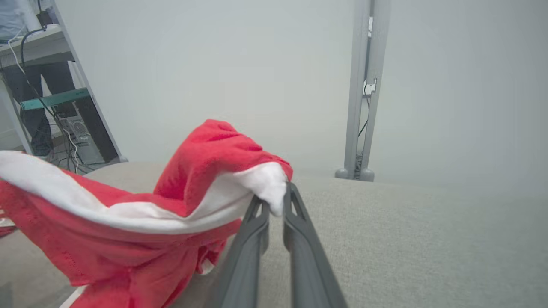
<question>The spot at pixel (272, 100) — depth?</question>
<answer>64 cm</answer>
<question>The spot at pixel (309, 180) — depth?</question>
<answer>40 cm</answer>
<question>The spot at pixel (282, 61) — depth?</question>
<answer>58 cm</answer>
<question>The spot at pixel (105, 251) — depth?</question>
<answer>14 cm</answer>
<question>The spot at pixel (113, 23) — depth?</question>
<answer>66 cm</answer>
